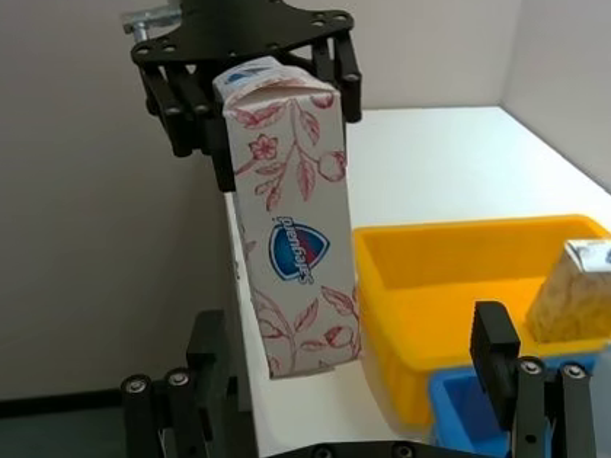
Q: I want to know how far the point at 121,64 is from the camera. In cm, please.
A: Approx. 87.8 centimeters
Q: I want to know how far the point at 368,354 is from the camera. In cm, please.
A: Approx. 46.5 centimeters
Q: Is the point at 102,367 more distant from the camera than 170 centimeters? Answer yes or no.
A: No
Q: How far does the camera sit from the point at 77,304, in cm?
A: Approx. 111.7 centimeters
